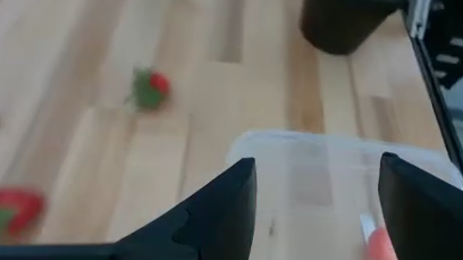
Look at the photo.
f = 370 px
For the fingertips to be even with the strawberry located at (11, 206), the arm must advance 9.9 cm.
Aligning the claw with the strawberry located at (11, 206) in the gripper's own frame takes 18.2 cm left and 8.2 cm down.
